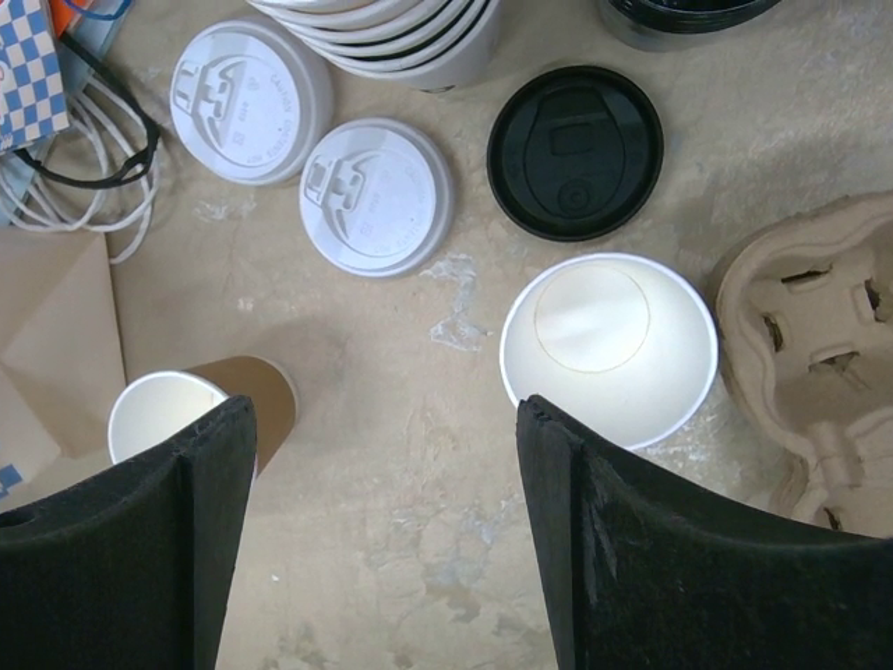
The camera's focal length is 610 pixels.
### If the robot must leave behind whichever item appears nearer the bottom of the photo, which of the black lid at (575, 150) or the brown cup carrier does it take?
the black lid

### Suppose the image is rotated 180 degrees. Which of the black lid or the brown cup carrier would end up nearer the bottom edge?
the black lid

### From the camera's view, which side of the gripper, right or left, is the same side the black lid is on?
right

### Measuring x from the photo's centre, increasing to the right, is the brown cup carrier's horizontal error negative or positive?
positive

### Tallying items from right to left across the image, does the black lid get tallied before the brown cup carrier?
no

